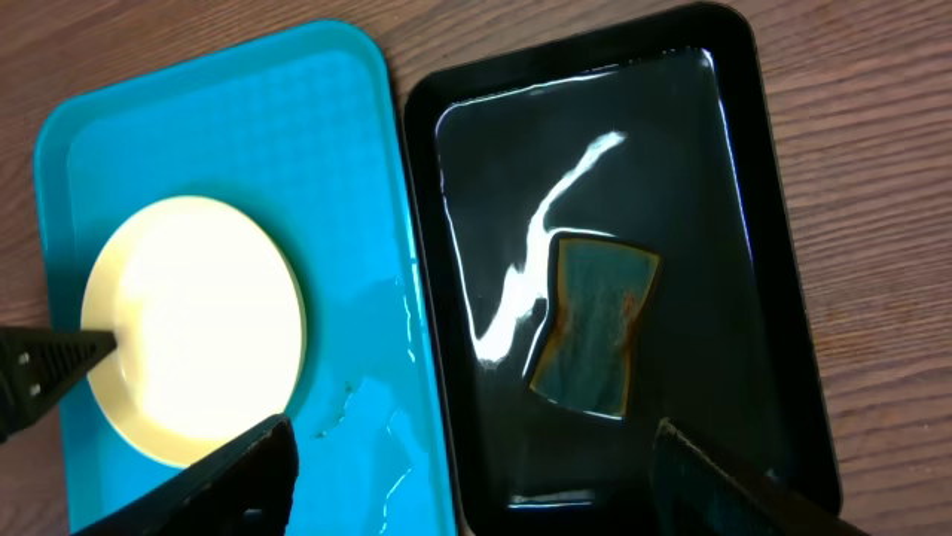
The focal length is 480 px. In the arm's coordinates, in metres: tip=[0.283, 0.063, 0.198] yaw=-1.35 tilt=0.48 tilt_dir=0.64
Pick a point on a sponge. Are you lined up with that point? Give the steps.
Sponge: pixel (595, 319)
Spot straight below the gripper: (542, 327)
Offset right in the picture ≈ 0.030 m
Offset up in the picture ≈ 0.008 m
Picture right, in the arm's axes = (cos(yaw), sin(yaw)) = (cos(-1.35), sin(-1.35)) = (0.219, -0.976)
Picture up, in the arm's axes = (-sin(yaw), cos(yaw)) = (0.976, 0.219)
Move = offset right × picture right + offset up × picture up = 0.030 × (0.219, -0.976) + 0.008 × (0.976, 0.219) = (0.014, -0.028) m
New position = tip + move = (0.283, 0.063) + (0.014, -0.028) = (0.297, 0.035) m
Distance to move = √(0.014² + (-0.028)²) = 0.031 m
Lined up (within 0.02 m)? 0.031 ≥ 0.02, so no
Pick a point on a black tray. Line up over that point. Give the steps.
Black tray: pixel (774, 300)
Spot straight below the gripper: (542, 327)
Offset right in the picture ≈ 0.124 m
Offset up in the picture ≈ 0.018 m
Picture right, in the arm's axes = (cos(yaw), sin(yaw)) = (cos(-1.35), sin(-1.35)) = (0.219, -0.976)
Picture up, in the arm's axes = (-sin(yaw), cos(yaw)) = (0.976, 0.219)
Move = offset right × picture right + offset up × picture up = 0.124 × (0.219, -0.976) + 0.018 × (0.976, 0.219) = (0.045, -0.117) m
New position = tip + move = (0.283, 0.063) + (0.045, -0.117) = (0.328, -0.054) m
Distance to move = √(0.045² + (-0.117)²) = 0.125 m
Lined up before moving (within 0.02 m)? 0.125 ≥ 0.02, so no
